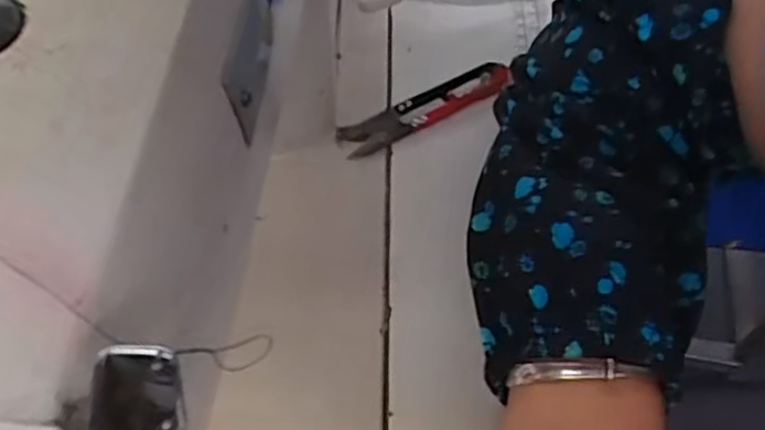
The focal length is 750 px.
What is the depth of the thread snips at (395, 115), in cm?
42.4
